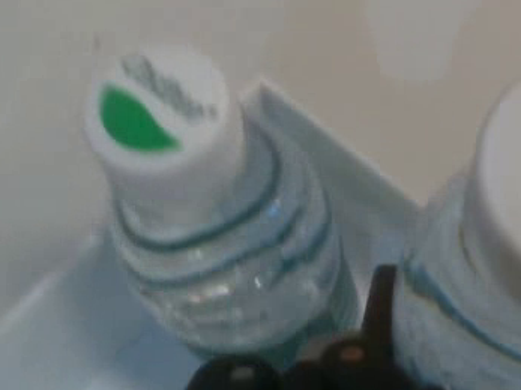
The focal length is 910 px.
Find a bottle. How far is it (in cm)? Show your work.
Location: (224, 233)
Edges: (116, 244), (313, 170)
Span in pixels = sqrt((313 - 116)^2 + (244 - 170)^2) = 210 px
True span: about 5.5 cm
Depth = focal length * true span / span in pixels = 910 * 5.5 / 210 = 23.8 cm
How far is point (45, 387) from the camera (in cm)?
33.6
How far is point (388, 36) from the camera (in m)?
0.425
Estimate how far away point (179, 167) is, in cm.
19.4
